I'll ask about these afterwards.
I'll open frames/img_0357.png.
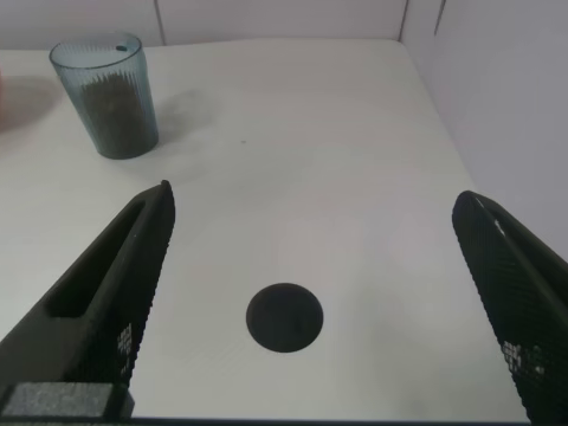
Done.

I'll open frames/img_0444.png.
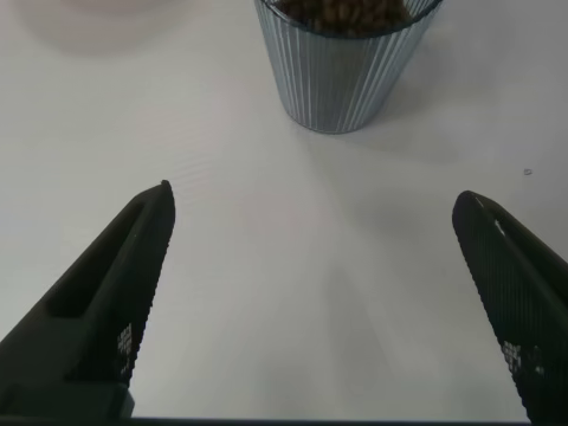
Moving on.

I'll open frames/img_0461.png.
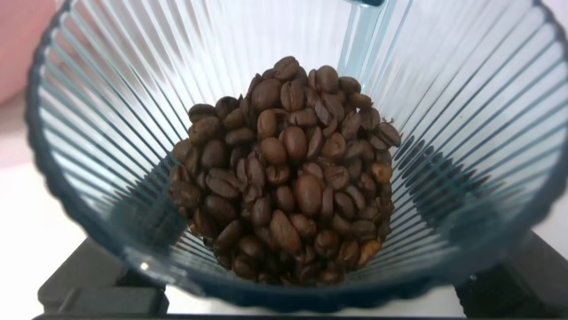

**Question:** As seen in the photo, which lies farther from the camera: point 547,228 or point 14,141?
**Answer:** point 14,141

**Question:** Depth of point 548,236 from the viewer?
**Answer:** 138 millimeters

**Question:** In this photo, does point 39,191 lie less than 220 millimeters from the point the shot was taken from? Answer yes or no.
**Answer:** yes

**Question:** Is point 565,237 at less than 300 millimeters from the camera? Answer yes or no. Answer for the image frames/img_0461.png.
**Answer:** yes

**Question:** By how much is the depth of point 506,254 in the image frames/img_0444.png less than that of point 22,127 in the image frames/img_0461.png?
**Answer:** 76 millimeters

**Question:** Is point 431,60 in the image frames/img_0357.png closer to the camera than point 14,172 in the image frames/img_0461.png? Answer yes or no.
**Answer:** no

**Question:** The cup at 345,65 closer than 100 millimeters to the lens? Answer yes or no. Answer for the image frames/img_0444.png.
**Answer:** no

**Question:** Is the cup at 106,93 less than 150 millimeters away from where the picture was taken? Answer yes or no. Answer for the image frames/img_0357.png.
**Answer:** no

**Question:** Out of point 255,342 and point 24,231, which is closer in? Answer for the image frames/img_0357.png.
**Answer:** point 255,342

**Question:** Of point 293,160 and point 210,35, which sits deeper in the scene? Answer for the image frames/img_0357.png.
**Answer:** point 210,35

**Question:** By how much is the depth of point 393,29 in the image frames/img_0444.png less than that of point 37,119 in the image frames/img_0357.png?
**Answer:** 335 millimeters

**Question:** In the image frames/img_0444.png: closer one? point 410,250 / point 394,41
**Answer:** point 394,41

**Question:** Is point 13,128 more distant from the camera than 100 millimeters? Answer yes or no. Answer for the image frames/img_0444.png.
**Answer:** yes

